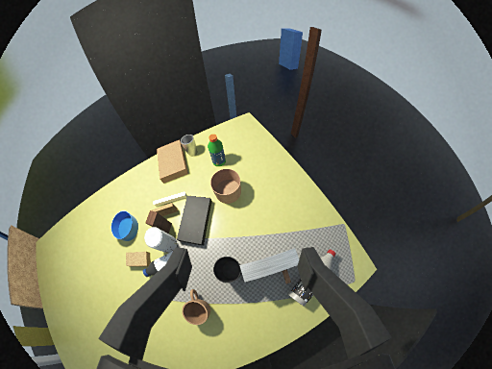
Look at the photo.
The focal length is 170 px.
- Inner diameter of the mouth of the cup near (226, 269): 70 millimetres
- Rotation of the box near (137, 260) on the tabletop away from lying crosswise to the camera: 11 deg
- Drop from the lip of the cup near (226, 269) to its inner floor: 108 millimetres
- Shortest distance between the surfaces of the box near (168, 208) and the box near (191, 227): 35 millimetres
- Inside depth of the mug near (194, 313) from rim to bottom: 63 millimetres
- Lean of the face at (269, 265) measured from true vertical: 90 deg
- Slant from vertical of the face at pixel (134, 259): 90 deg
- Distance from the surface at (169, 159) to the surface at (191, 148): 112 millimetres
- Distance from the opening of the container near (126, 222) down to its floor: 47 millimetres
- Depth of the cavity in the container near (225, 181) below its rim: 72 millimetres
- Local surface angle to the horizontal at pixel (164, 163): 0 deg
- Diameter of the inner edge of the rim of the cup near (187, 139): 50 millimetres
